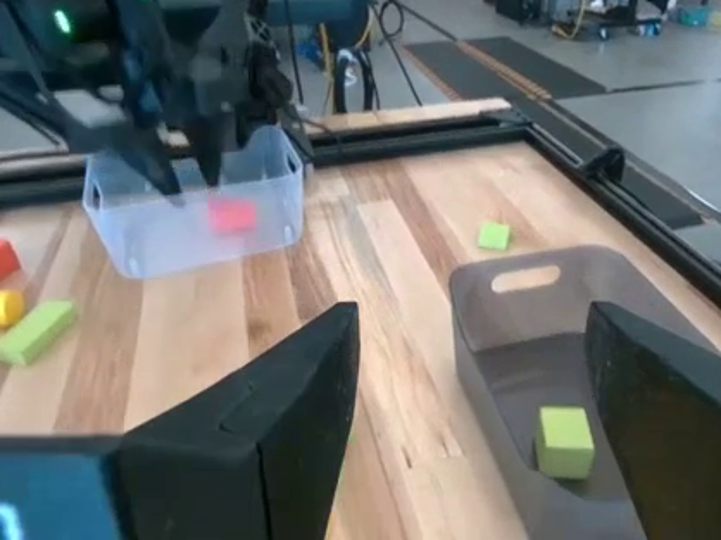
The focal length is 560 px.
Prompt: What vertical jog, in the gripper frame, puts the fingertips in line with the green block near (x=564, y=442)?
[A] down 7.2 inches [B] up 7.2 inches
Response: A

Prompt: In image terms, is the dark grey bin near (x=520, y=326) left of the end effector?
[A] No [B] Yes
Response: A

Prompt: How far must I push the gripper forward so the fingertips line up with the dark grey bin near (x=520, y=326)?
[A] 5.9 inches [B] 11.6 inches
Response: B

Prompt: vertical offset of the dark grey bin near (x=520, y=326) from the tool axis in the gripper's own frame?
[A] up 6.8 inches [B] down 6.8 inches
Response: B

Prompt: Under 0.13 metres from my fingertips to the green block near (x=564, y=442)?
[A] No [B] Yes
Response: A

